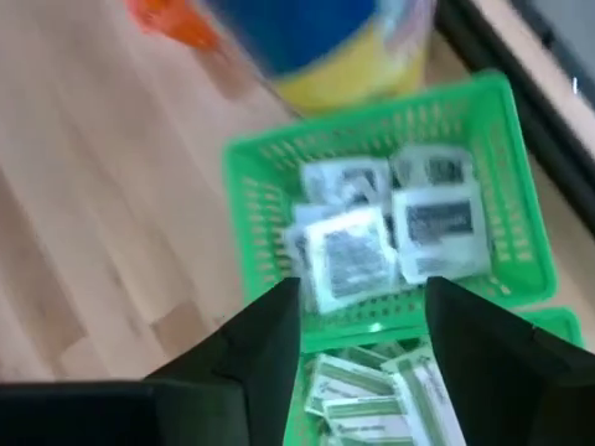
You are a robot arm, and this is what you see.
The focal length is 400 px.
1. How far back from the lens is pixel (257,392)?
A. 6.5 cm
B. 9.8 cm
A
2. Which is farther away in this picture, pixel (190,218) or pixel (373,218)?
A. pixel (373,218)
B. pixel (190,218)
B
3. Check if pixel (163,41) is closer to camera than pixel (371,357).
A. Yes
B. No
B
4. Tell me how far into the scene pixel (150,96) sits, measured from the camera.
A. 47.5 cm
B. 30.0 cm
B
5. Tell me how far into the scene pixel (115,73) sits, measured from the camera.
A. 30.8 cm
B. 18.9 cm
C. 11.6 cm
A
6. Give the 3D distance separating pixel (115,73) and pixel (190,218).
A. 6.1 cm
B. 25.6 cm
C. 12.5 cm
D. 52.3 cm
C
